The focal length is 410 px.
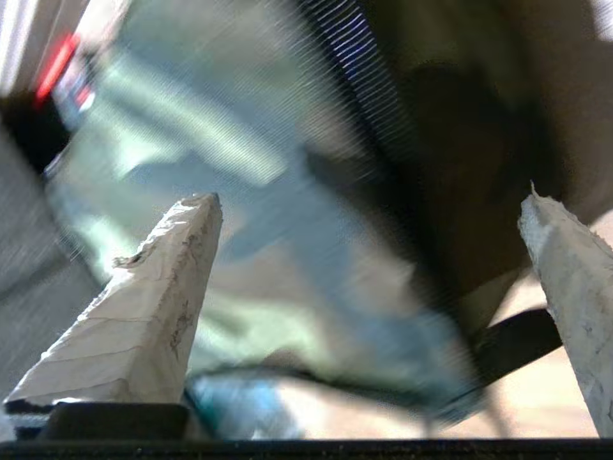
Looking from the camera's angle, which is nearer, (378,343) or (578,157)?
(378,343)

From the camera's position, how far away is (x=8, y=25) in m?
0.504

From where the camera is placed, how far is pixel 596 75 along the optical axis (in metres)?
0.216

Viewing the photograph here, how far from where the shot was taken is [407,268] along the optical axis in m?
0.142

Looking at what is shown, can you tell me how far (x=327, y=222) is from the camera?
0.515 ft

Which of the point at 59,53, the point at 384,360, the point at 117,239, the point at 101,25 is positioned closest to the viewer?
the point at 384,360

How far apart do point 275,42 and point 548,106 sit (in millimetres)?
193

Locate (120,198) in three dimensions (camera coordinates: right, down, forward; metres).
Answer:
(-0.107, -0.018, 0.247)

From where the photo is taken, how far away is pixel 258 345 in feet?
0.833

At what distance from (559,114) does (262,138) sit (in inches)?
7.51

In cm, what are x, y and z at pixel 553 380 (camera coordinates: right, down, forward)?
(20.8, 12.7, 33.1)

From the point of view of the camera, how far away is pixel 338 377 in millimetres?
216

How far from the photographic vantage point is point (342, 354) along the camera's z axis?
201 millimetres

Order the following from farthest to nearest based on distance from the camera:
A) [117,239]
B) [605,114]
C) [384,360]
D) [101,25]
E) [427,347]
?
[101,25], [117,239], [605,114], [384,360], [427,347]

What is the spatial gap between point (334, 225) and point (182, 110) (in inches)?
3.07

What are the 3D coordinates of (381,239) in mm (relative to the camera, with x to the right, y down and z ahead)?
(26, 3, 143)

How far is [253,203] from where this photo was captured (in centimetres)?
18.0

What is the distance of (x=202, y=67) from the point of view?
0.490 feet

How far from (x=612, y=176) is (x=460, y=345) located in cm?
17.1

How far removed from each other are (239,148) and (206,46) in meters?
0.038

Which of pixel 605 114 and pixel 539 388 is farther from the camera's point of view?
pixel 539 388

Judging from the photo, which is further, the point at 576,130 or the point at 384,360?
the point at 576,130
